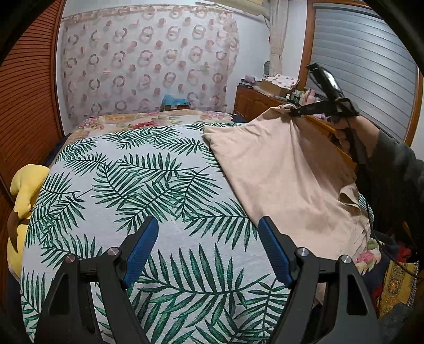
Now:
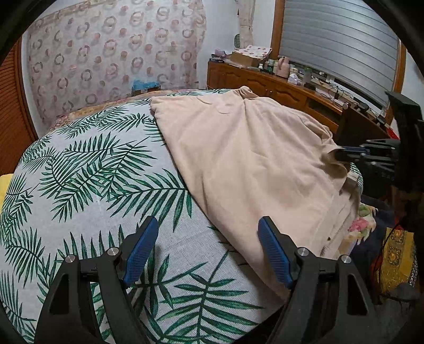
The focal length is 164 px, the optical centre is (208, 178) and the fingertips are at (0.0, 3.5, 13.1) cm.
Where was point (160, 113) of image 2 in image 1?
[216, 144]
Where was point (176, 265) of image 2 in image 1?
[249, 276]
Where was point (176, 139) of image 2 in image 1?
[237, 173]
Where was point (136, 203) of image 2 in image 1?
[211, 226]
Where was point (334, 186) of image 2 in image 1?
[351, 222]
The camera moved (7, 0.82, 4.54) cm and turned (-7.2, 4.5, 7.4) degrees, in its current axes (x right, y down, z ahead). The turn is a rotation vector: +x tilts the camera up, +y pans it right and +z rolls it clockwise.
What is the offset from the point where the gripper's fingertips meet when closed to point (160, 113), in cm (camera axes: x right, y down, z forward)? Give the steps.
Same point in image 1: (216, 144)
Lens distortion: too large to triangulate
Depth ≈ 28.2 cm
Right of the camera ≈ -8.9 cm
Down from the camera ≈ -12.4 cm
From the fingertips = (right, down, depth) − fingertips = (-8.9, -12.4, 28.2) − (0.0, 3.5, 13.1) = (-8.9, -15.9, 15.1) cm
Would closing now pinch that exact spot? no
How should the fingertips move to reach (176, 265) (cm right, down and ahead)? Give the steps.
Same point in image 1: (249, 276)
Lens distortion: too large to triangulate
Depth ≈ 12.0 cm
Right of the camera ≈ -2.6 cm
Down from the camera ≈ 7.2 cm
From the fingertips = (right, down, depth) − fingertips = (-2.6, 7.2, 12.0) − (0.0, 3.5, 13.1) = (-2.6, 3.7, -1.1) cm
Would closing now pinch that exact spot? no
